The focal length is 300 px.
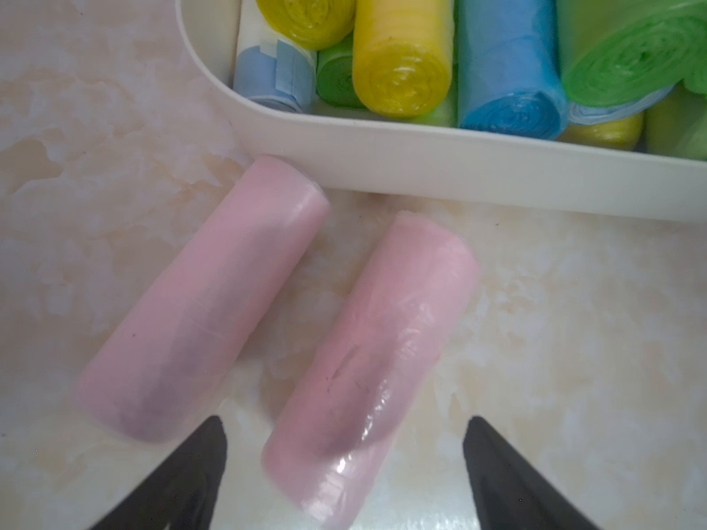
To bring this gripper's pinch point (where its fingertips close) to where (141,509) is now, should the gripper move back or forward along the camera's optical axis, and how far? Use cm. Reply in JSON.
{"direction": "back", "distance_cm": 3.6}

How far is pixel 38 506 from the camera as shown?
14.0 cm

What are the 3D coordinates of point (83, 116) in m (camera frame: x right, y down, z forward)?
(-0.164, -0.084, 0.174)

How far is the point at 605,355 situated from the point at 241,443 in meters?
0.224

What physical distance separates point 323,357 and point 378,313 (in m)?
0.032

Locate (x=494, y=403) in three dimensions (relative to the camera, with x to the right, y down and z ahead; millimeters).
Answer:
(83, 77, 178)

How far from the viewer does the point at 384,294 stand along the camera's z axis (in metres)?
0.137

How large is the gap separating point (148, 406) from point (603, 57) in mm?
210

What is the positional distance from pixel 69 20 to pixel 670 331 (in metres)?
0.432

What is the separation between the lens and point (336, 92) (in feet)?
0.589

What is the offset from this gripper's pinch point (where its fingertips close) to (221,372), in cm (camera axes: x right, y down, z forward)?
(-5.7, -0.5, 3.8)

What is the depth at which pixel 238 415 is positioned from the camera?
0.159 metres

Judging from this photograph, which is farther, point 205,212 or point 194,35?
point 205,212

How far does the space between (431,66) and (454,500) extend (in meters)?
0.205

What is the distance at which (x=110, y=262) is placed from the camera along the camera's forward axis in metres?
0.163

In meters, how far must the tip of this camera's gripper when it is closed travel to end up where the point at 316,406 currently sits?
0.035

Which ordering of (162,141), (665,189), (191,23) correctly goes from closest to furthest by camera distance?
(191,23) → (665,189) → (162,141)

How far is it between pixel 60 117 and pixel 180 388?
17.6 centimetres

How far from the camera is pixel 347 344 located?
5.25 inches

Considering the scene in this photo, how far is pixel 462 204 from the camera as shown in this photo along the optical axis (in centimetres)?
19.6

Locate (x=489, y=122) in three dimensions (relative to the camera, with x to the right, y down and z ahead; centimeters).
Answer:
(5.9, -5.8, 13.1)

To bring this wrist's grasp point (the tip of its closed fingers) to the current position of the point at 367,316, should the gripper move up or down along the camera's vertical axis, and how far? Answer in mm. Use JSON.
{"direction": "up", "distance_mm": 28}

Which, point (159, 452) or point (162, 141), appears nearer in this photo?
point (159, 452)

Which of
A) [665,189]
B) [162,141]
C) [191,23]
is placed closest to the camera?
[191,23]

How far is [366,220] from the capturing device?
7.32 inches

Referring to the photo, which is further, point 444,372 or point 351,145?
point 444,372

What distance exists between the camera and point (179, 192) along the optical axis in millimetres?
174
